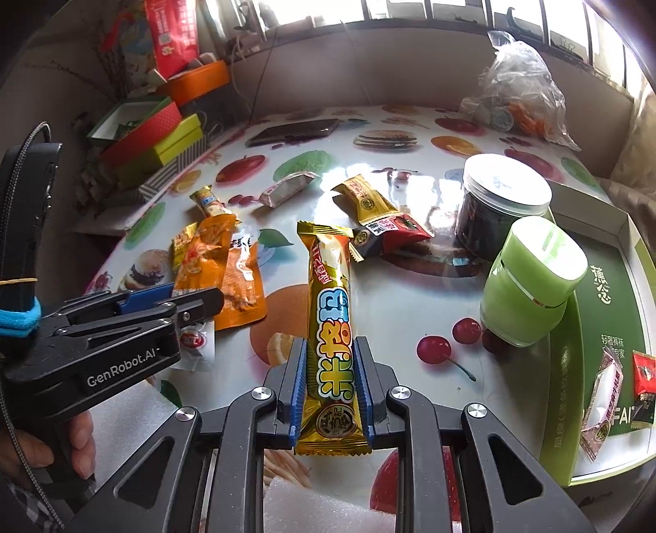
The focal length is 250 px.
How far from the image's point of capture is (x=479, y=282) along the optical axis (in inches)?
6.07

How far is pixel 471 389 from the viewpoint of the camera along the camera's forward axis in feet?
0.377

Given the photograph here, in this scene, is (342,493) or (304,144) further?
(304,144)

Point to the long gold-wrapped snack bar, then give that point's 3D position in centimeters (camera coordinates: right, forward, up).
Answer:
[329, 310], at (0.1, 11.9, -1.5)

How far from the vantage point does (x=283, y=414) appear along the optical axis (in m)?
0.072

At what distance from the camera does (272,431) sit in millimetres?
65

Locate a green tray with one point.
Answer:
(590, 327)

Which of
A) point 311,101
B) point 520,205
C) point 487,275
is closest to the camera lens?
point 520,205

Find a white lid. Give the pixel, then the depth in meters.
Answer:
[504,204], 0.122 meters

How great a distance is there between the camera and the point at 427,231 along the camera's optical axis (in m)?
0.181

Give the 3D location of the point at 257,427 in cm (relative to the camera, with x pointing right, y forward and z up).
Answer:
(-2.2, 6.6, -4.6)

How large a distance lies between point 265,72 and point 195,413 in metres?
0.711

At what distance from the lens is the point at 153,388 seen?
14.8 cm

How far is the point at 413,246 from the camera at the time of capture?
185 mm

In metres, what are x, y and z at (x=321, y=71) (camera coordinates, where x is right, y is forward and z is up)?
(-0.013, 0.450, 0.494)

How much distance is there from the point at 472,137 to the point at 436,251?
27.4 cm

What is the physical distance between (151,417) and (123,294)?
0.091 metres

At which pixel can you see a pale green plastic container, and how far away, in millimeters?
(534,283), 88 millimeters

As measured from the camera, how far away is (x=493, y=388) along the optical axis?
111 millimetres

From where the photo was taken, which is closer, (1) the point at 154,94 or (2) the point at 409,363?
(2) the point at 409,363

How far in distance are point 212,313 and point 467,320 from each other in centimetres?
16.2
